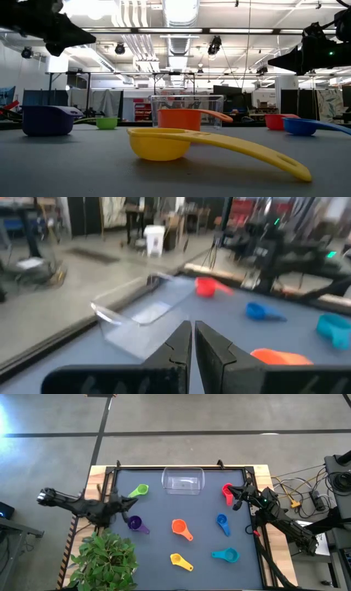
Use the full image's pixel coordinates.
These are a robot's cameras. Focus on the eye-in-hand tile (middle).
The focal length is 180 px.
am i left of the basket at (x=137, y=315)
No
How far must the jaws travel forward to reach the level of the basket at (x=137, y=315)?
Approximately 15 inches
